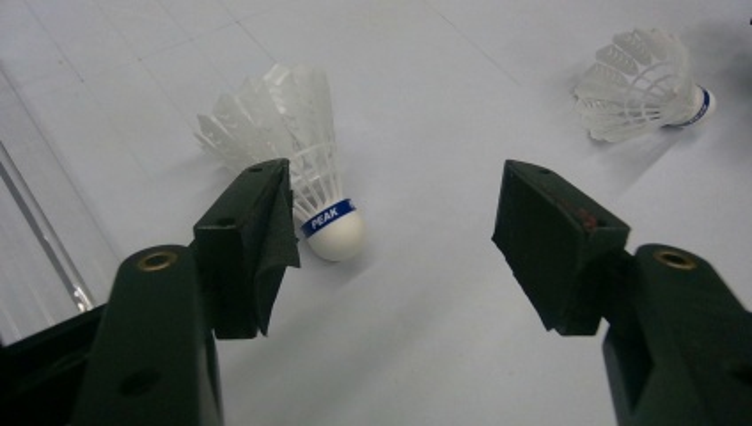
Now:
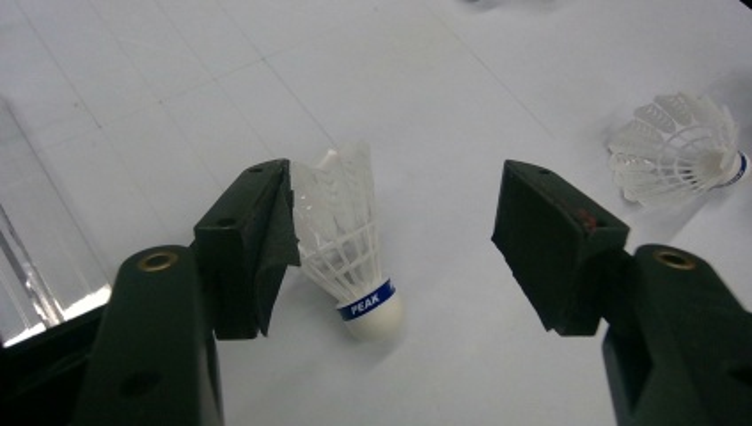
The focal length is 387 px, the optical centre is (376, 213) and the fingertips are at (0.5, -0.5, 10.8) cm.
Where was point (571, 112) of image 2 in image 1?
[537, 63]
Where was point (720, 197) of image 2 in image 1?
[689, 136]
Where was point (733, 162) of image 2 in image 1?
[695, 97]
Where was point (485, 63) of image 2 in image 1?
[450, 21]
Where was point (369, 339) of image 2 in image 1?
[333, 256]
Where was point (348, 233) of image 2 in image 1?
[305, 147]
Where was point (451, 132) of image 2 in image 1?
[417, 83]
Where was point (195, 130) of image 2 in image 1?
[172, 83]
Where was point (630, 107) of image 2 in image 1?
[591, 51]
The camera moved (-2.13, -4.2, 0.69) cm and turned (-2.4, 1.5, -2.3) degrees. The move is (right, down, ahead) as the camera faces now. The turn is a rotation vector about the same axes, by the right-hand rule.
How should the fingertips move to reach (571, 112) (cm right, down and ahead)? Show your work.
Same point in image 1: (537, 63)
Lens distortion: small
Without the rotation = (537, 63) rotated by (2.4, -1.5, 2.3) degrees = (534, 52)
Shift in y = 52 - 112 = -60 px
Pixels from centre = 52 - 213 = -161 px
Depth = (focal length * move down - pixels from centre * move ahead) / shift = (387 * (-4.2) - (-161) * 0.69) / (-60) = (-1625.4 - (-111.09)) / (-60) = -1514.31 / (-60) = 25.2 cm
Right of the camera ≈ 12.8 cm
Down from the camera ≈ -6.7 cm
From the fingertips = (right, down, depth) - fingertips = (12.8, -6.7, 25.2) - (0.5, -0.5, 10.8) = (12.3, -6.2, 14.4) cm
Is that point where the fingertips would close? no
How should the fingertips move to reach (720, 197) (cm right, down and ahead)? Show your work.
Same point in image 1: (689, 136)
Lens distortion: small
Without the rotation = (689, 136) rotated by (2.4, -1.5, 2.3) degrees = (678, 133)
Shift in y = 133 - 197 = -64 px
Pixels from centre = 133 - 213 = -80 px
Depth = (focal length * move down - pixels from centre * move ahead) / shift = (387 * (-4.2) - (-80) * 0.69) / (-64) = (-1625.4 - (-55.2)) / (-64) = -1570.2 / (-64) = 24.5 cm
Right of the camera ≈ 22.1 cm
Down from the camera ≈ -1.0 cm
From the fingertips = (right, down, depth) - fingertips = (22.1, -1.0, 24.5) - (0.5, -0.5, 10.8) = (21.6, -0.5, 13.7) cm
Is that point where the fingertips would close? no
